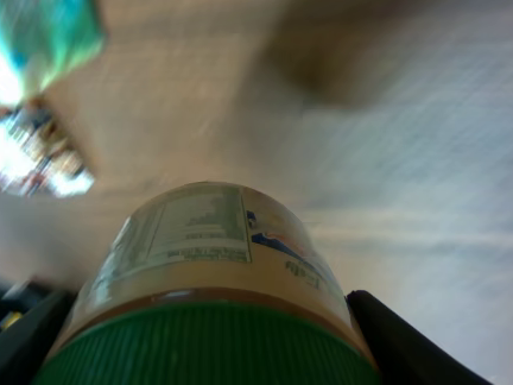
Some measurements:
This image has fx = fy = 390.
Operator: Give the straight-line distance between the green ribbed lid and the tool tip. No need to be exact.
Robot: 38mm.
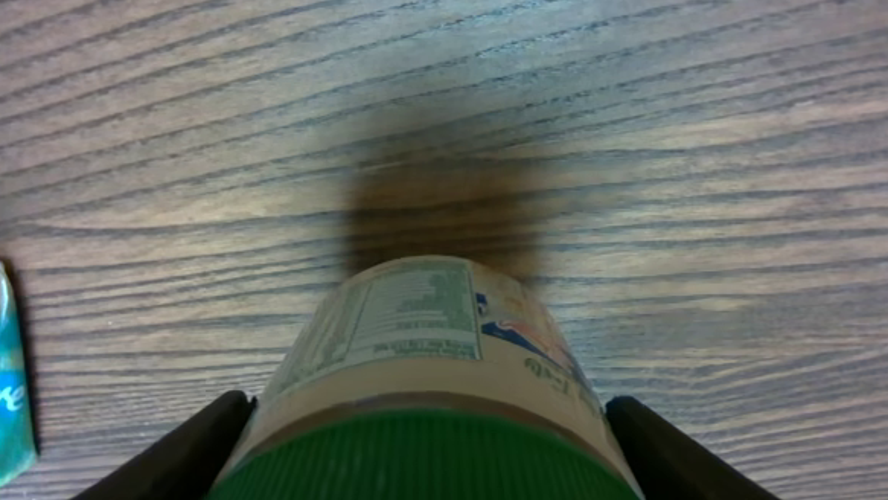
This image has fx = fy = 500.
Operator: Give the straight-line distance between the green-lidded jar seen at (427, 415) and the tool tip. No need to be exact.
Robot: 36mm.
